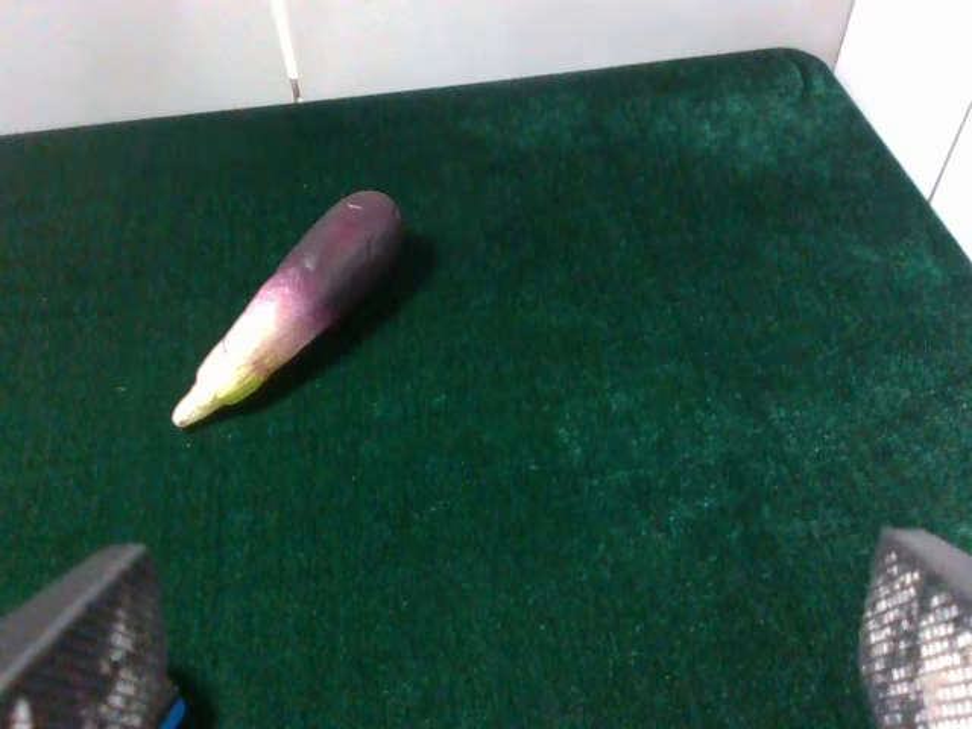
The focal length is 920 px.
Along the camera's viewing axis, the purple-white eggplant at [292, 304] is 48.0 cm out.
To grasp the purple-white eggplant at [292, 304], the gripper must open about 3.8 cm.
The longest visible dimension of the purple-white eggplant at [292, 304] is 16.5 cm.
